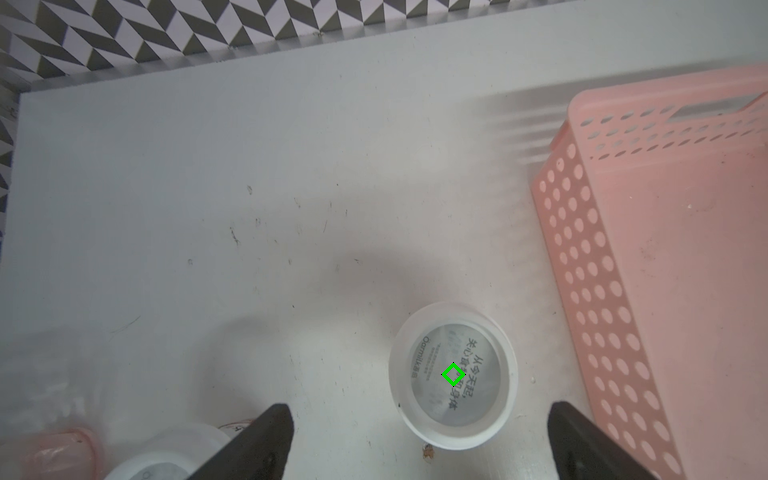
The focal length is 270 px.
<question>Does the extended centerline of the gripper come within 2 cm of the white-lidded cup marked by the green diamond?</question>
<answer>no</answer>
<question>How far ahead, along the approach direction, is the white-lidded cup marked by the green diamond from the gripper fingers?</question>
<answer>4.4 cm.</answer>
